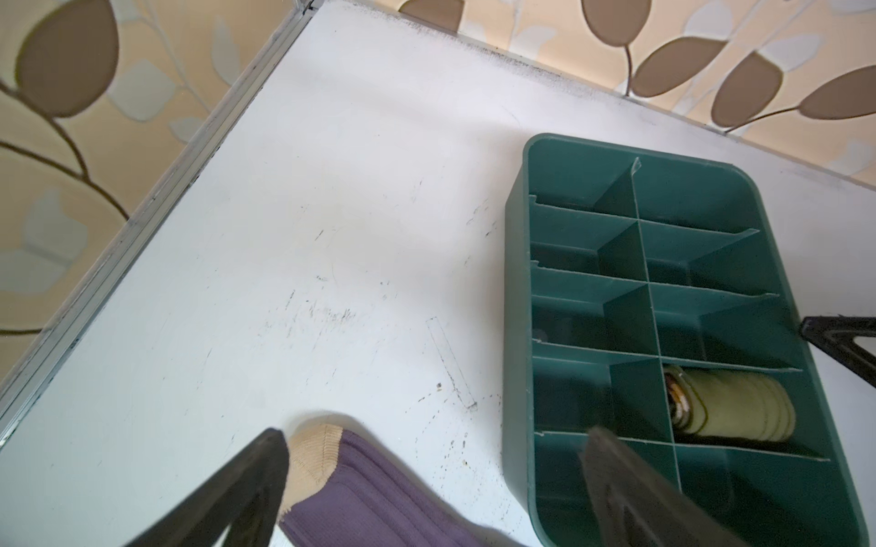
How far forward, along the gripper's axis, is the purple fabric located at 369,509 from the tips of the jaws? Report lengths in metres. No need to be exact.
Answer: about 0.07 metres
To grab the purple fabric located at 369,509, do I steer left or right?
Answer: left
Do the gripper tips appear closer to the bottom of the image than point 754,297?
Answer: yes
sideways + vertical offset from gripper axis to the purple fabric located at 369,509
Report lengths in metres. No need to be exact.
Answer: left: 0.05 metres, down: 0.17 metres
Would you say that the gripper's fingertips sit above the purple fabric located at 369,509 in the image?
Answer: yes
